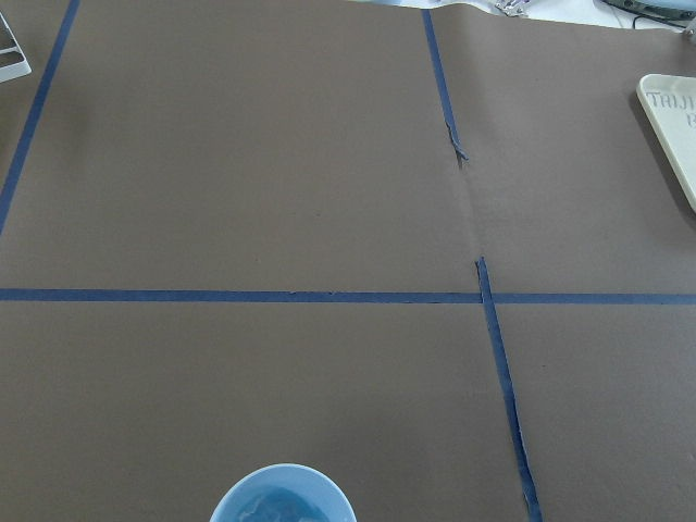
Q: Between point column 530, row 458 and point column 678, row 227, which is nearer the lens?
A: Point column 530, row 458.
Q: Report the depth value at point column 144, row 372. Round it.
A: About 0.36 m.
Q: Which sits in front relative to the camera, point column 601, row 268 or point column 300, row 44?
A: Point column 601, row 268.
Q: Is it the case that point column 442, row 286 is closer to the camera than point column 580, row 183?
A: Yes.
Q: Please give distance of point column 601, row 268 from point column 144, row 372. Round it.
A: About 0.40 m.
